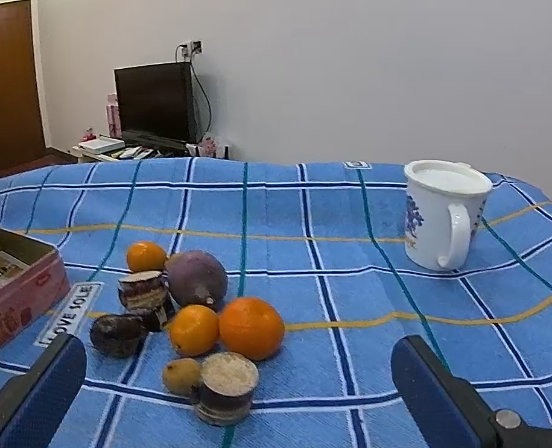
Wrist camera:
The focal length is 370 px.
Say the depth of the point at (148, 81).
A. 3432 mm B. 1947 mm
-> B. 1947 mm
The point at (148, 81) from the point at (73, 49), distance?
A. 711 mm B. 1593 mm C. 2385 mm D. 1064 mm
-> B. 1593 mm
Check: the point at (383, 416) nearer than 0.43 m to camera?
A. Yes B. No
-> A. Yes
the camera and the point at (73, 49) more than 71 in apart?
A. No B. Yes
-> B. Yes
